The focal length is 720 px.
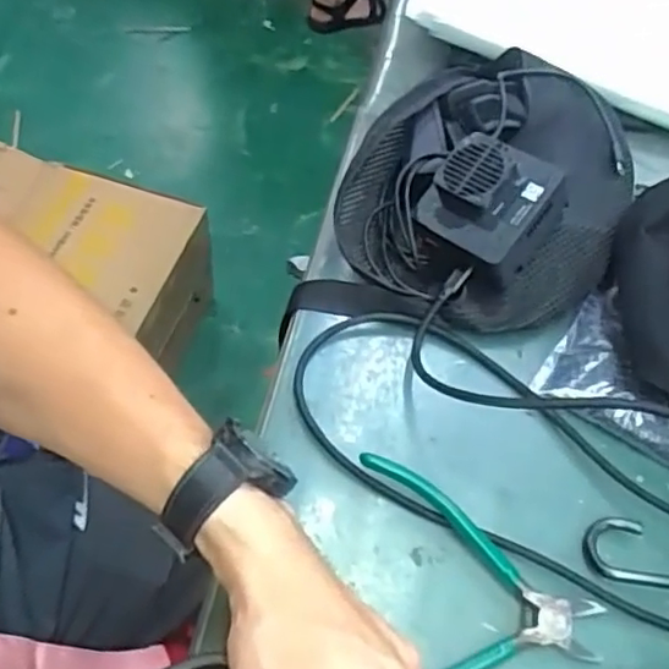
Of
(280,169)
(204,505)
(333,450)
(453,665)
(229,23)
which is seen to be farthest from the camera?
(229,23)

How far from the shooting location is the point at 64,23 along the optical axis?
5.476 feet

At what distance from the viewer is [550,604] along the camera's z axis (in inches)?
15.38

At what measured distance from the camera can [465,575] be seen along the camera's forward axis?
0.41 metres

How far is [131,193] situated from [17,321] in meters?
0.83

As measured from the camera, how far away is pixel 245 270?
138.7 cm

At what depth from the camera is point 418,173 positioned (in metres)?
0.50

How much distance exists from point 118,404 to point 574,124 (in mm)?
403

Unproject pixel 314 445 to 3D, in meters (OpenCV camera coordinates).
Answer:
(-0.012, 0.066, 0.439)

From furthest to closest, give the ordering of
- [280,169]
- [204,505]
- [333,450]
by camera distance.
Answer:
[280,169] > [333,450] > [204,505]

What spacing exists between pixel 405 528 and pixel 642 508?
13.8 cm

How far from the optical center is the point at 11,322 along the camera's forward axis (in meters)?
0.35

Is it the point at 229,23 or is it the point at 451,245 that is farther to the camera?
the point at 229,23

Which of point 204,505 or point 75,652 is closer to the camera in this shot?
point 204,505

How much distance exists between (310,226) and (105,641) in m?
0.99

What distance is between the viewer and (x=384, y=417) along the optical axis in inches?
17.72

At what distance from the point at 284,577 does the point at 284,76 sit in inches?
58.92

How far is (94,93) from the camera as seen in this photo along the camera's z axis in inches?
63.86

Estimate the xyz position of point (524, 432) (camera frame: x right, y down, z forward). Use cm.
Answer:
(11.7, 6.0, 45.2)

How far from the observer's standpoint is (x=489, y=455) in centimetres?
44.6

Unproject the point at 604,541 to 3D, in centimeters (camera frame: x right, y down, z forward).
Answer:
(15.3, 11.6, 41.9)

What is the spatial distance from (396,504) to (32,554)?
27.1 centimetres

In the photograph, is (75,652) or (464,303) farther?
(75,652)
